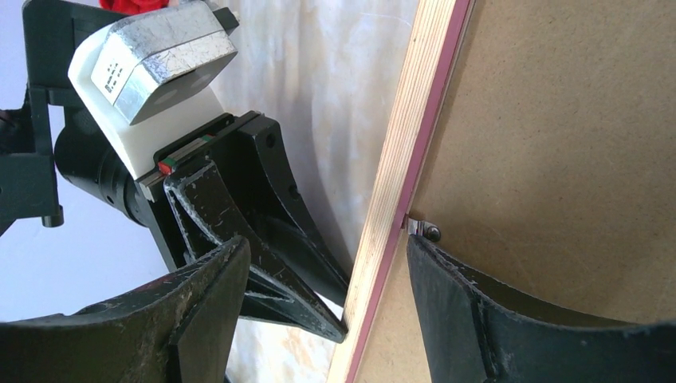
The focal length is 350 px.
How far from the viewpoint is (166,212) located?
0.161 meters

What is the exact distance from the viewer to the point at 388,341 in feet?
0.591

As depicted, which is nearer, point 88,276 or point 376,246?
point 376,246

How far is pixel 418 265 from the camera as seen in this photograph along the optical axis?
13.2cm

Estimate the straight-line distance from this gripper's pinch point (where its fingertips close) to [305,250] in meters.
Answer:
0.052

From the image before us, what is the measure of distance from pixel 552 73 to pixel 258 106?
0.203 metres

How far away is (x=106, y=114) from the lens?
13.4 centimetres

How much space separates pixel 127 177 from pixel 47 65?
0.068 m

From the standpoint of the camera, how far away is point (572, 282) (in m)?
0.108

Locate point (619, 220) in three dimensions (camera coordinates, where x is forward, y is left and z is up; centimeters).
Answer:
(9.7, -8.0, -0.8)

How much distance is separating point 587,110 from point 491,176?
3.6cm

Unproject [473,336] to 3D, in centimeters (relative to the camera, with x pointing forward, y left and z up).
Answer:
(8.1, -3.2, -3.4)

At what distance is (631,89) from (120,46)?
15.7 centimetres

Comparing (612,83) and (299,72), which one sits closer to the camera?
(612,83)

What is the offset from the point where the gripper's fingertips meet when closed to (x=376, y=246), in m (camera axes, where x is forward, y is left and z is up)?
(0.011, -0.022, -0.004)

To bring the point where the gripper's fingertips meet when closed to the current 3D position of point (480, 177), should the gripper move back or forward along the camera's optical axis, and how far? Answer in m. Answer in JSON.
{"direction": "back", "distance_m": 0.022}

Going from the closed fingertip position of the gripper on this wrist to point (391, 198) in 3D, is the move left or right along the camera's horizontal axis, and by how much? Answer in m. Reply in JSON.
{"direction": "right", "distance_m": 0.027}

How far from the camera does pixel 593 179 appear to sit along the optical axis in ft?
0.329

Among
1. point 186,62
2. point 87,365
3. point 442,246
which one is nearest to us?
point 87,365

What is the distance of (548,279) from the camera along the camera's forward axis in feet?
0.372

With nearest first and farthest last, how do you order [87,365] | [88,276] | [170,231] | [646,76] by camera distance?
[87,365] < [646,76] < [170,231] < [88,276]

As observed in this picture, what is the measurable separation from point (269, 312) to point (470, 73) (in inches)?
6.30

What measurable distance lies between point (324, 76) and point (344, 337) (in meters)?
0.147

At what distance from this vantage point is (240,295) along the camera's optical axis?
131mm

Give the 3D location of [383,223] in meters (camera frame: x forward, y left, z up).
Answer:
(0.154, -0.020, -0.013)

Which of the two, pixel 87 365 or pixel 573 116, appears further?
pixel 573 116

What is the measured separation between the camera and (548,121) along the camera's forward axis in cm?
10.7
